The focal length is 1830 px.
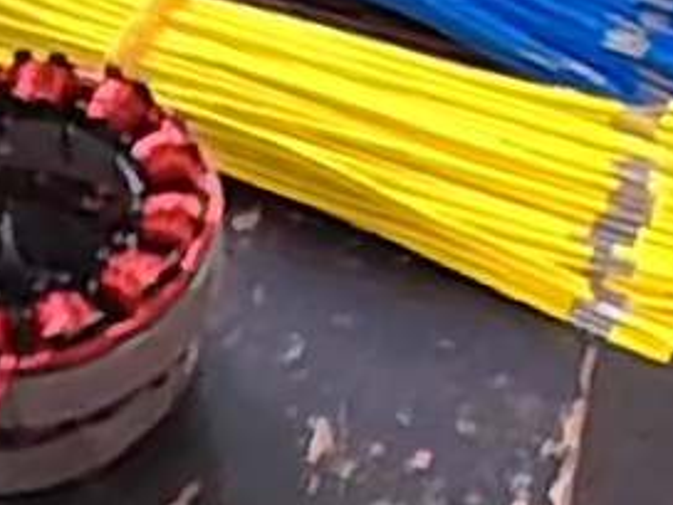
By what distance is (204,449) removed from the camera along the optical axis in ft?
1.363

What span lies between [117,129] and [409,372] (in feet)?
0.302

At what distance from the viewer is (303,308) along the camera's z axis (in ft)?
1.464

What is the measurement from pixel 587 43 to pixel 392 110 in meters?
0.066

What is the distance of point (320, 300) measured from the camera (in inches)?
17.65

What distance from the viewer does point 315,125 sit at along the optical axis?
46.0cm

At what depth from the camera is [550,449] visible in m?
0.419

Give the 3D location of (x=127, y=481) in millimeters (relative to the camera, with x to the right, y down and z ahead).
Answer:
(-47, 51, 407)

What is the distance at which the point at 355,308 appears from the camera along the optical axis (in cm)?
44.6

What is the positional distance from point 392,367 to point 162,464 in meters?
0.061

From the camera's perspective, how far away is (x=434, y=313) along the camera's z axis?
44.6 centimetres

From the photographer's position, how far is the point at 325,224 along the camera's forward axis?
46.1 centimetres

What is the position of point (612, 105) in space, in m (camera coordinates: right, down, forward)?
(0.072, -0.038, 0.482)

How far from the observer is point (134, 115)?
0.399m

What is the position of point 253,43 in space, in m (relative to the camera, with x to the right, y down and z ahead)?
(-0.022, -0.055, 0.476)
